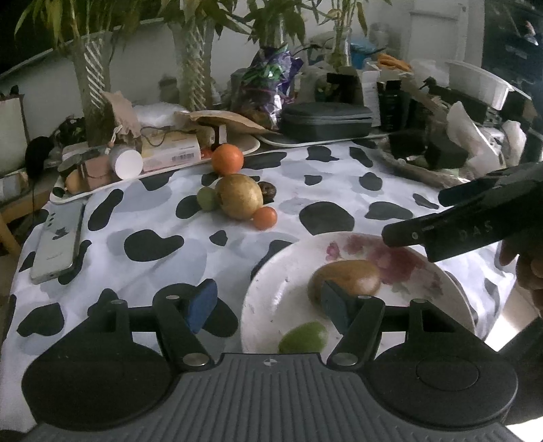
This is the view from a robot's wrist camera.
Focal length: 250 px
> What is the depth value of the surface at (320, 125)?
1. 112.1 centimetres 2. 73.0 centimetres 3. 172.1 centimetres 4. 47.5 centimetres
4
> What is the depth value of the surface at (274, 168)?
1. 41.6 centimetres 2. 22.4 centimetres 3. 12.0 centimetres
1
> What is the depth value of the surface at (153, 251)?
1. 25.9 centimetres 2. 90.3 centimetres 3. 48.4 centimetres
1
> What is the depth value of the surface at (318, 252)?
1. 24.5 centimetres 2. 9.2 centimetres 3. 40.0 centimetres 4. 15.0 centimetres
1
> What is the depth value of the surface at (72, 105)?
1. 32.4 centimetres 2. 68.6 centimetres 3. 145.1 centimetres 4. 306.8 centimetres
2
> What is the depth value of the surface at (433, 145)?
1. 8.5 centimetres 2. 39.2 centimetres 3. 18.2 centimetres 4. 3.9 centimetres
2
